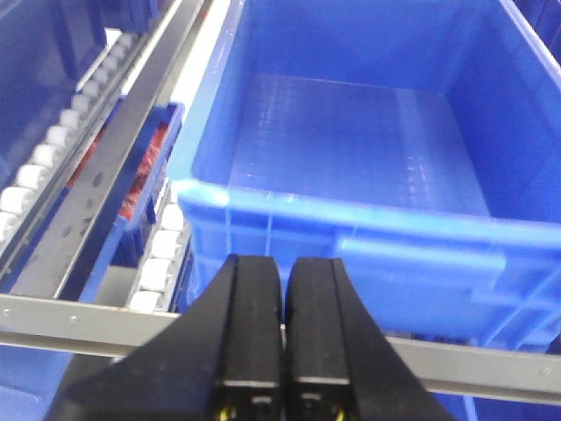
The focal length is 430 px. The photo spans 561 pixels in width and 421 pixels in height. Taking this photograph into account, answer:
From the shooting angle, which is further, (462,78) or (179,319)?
(462,78)

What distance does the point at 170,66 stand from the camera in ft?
1.98

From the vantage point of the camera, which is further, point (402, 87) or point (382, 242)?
point (402, 87)

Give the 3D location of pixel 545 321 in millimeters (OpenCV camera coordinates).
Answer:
(201, 95, 317)

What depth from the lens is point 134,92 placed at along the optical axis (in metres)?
0.55

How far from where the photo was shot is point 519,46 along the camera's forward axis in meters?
0.44

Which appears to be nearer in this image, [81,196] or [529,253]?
[529,253]

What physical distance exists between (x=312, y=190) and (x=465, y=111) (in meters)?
0.23

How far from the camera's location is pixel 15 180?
486 millimetres

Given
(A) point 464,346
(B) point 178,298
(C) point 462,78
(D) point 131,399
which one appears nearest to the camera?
(D) point 131,399

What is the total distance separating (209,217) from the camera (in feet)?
0.90

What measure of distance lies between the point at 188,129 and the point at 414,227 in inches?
6.27

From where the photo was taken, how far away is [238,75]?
462 millimetres

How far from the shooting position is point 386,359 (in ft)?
0.26

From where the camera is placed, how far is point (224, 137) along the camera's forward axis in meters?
0.41

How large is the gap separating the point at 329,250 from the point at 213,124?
13.2 centimetres

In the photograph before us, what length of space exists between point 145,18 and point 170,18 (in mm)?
47

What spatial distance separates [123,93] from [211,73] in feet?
1.12

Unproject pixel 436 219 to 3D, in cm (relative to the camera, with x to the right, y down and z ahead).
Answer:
(9.8, 1.7, 25.5)

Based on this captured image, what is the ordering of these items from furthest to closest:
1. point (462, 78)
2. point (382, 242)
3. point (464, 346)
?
point (462, 78)
point (464, 346)
point (382, 242)

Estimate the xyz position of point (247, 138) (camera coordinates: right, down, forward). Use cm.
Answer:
(-2.8, -6.5, 52.9)

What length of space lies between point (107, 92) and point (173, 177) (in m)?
0.41

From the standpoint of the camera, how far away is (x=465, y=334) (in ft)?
1.16
